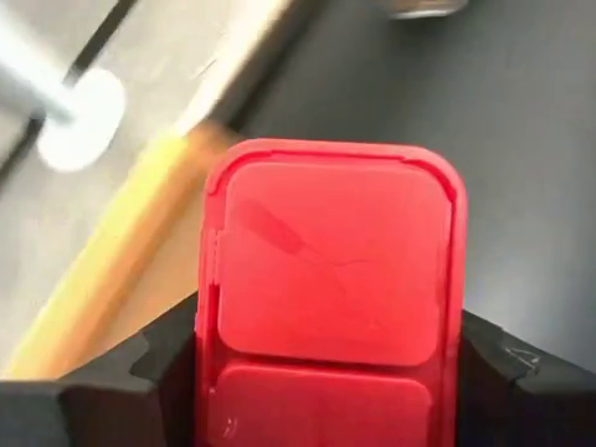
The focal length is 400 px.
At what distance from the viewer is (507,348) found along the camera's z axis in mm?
71

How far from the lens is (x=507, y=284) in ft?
0.841

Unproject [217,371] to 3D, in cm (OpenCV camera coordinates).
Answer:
(-1.5, 2.7, 7.2)

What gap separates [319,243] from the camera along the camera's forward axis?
72mm

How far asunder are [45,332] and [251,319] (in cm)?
22.1

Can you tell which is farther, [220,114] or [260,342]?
[220,114]

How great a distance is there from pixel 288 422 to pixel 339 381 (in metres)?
0.012

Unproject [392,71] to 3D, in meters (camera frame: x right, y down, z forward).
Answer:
(0.069, -0.111, 0.299)

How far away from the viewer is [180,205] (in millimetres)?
282

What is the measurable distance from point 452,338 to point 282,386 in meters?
0.032

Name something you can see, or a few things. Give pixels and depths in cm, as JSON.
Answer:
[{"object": "red cube box", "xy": [329, 286], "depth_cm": 7.1}]

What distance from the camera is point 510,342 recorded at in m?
0.074

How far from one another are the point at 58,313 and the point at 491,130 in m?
0.302

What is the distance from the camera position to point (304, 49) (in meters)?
0.311

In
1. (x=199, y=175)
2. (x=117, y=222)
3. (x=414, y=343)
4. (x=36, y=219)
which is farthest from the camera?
(x=36, y=219)

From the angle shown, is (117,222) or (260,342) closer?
(260,342)

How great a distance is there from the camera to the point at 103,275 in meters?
0.251

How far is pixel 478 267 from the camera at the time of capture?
0.260 meters
